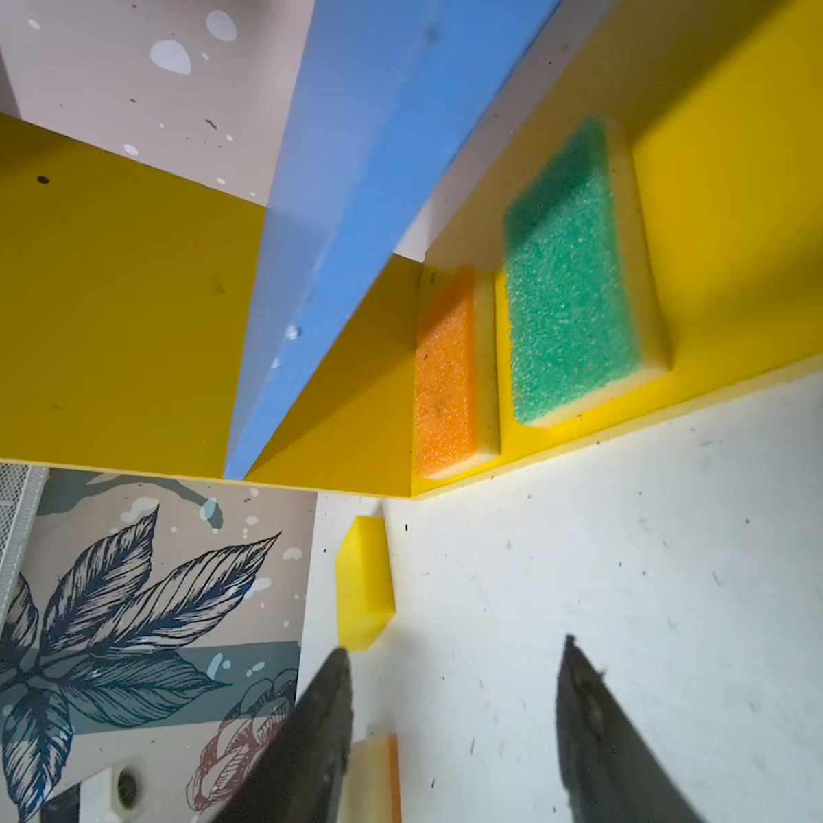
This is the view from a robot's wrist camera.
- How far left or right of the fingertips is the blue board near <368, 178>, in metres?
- 0.014 m left
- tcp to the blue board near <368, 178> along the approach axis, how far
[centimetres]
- Approx. 3.2 cm
